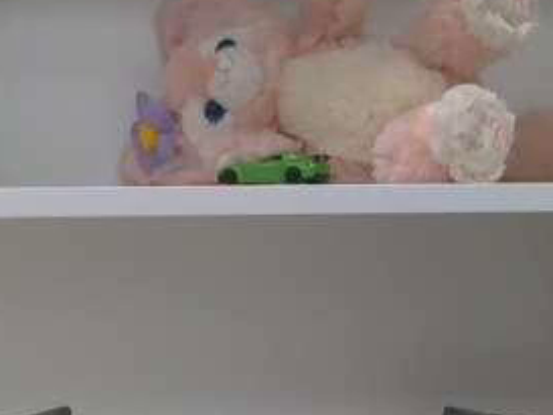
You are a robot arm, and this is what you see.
What's the range from the camera to the tiny green toy car located at (276, 169)?
22.0 inches
What's the range from the camera to the spot at (193, 11)?
27.2 inches
What's the range from the camera to the spot at (207, 29)?
26.4 inches
What's the range from the camera to the spot at (505, 383)?
30.1 inches
What's the range from the camera to the spot at (110, 221)?
28.0 inches
What's the range from the camera to the spot at (262, 233)?
28.7 inches
Say the depth of the spot at (501, 335).
30.0 inches
